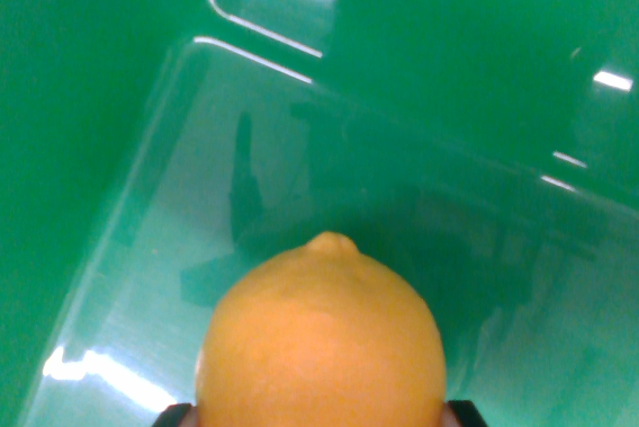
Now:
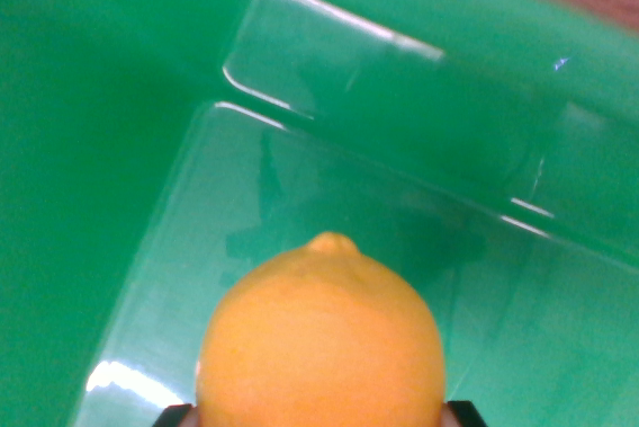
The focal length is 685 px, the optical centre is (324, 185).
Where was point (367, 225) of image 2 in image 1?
[390, 197]
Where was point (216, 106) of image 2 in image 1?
[194, 41]
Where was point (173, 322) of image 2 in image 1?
[141, 324]
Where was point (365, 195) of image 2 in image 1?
[387, 158]
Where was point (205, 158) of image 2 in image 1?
[179, 111]
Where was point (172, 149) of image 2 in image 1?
[136, 98]
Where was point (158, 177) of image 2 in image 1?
[117, 134]
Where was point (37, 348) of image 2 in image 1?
out of view
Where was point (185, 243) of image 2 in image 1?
[154, 222]
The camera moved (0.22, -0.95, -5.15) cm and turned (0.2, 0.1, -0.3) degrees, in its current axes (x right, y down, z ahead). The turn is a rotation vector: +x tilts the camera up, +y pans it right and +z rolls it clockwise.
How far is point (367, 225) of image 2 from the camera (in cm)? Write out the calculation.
Match in image 1: (390, 197)
Lens distortion: small
Corrected for the turn = (390, 197) rotated by (-0.2, -0.1, 0.3) degrees = (389, 200)
Parallax in y = 200 - 225 = -25 px
Pixels from centre = 200 - 185 = 15 px
Depth = (focal length × move down - pixels from centre × move ahead) / parallax = (685 × (-0.95) - 15 × (-5.15)) / (-25) = (-650.75 - (-77.25)) / (-25) = -573.5 / (-25) = 22.9 cm
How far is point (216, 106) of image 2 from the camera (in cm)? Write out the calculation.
Match in image 1: (194, 41)
Lens distortion: small
Corrected for the turn = (194, 41) rotated by (-0.2, -0.1, 0.3) degrees = (194, 43)
Parallax in y = 43 - 106 = -63 px
Pixels from centre = 43 - 185 = -142 px
Depth = (focal length × move down - pixels from centre × move ahead) / parallax = (685 × (-0.95) - (-142) × (-5.15)) / (-63) = (-650.75 - 731.3) / (-63) = -1382.05 / (-63) = 21.9 cm
